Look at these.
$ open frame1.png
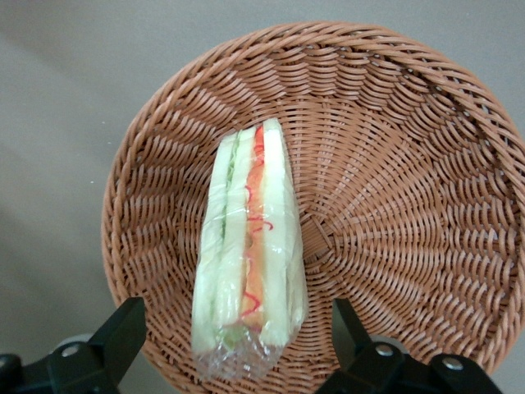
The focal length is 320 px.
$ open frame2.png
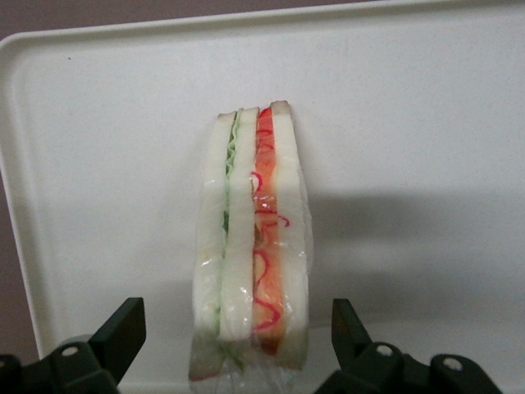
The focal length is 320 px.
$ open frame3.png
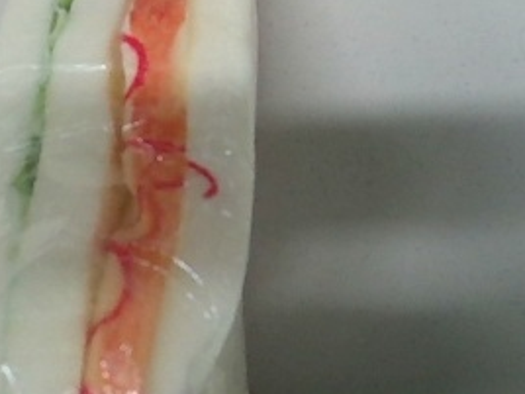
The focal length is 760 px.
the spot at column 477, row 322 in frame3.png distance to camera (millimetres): 224
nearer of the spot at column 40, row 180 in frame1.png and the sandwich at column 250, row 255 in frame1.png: sandwich at column 250, row 255 in frame1.png
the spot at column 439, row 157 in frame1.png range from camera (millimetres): 232
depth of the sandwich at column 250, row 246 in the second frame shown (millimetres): 132
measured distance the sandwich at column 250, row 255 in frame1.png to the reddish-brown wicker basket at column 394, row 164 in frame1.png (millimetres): 138
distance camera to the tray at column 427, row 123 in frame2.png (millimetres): 196
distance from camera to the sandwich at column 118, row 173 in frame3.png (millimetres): 124
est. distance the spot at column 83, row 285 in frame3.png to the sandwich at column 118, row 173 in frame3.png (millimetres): 20
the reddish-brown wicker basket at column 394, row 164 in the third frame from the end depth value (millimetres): 236
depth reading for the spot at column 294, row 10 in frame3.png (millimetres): 198
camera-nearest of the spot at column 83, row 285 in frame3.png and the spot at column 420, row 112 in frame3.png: spot at column 83, row 285 in frame3.png
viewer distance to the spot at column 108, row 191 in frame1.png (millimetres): 221
